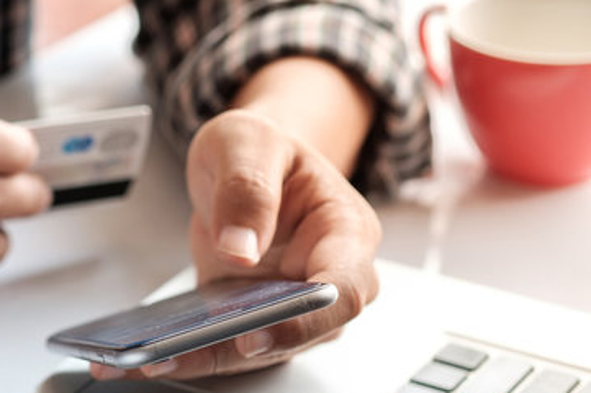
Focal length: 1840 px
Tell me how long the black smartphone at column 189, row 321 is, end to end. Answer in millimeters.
120 millimeters or so.
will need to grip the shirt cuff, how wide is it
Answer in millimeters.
roughly 143 millimeters
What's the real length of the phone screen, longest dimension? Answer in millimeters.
I'd put the phone screen at 120 millimeters.
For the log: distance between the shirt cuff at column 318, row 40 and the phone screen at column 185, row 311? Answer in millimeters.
About 307 millimeters, straight-line.
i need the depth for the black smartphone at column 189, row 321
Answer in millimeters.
The camera is 770 millimeters from the black smartphone at column 189, row 321.
